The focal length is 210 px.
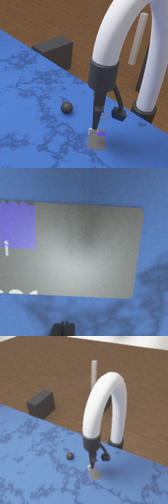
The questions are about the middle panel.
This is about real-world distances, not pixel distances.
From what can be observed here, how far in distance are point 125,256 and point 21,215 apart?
0.197 feet

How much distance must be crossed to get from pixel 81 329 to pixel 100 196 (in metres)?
0.084

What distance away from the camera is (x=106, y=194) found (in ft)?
0.356

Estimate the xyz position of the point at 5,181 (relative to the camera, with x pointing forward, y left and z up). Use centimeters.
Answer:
(10.7, 3.9, 3.5)

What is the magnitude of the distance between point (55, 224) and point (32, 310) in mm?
57

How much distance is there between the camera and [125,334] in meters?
0.137

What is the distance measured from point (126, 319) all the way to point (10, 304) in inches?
2.85

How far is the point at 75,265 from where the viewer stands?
12.1 centimetres

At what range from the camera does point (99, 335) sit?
0.138 metres

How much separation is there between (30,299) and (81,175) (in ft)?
0.253

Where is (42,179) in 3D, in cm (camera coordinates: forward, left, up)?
(10.7, 2.1, 3.6)

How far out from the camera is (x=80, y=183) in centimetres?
10.7

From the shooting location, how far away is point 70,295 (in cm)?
12.8

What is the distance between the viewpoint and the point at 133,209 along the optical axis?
0.110m

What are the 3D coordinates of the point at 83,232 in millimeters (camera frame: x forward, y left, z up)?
(115, 0, 11)

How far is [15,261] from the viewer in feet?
0.396

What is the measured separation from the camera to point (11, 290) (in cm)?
12.7
